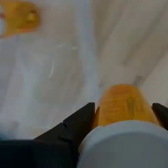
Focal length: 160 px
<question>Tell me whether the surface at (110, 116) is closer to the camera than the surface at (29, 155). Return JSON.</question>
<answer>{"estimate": false}</answer>
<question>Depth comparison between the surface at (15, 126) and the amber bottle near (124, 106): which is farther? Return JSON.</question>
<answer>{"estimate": "surface at (15, 126)"}</answer>
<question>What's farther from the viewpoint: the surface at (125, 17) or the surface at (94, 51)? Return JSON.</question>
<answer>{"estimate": "surface at (94, 51)"}</answer>
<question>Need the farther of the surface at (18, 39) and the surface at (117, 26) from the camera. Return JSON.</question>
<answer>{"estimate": "surface at (18, 39)"}</answer>
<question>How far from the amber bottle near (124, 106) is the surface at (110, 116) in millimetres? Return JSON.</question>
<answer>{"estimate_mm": 11}</answer>
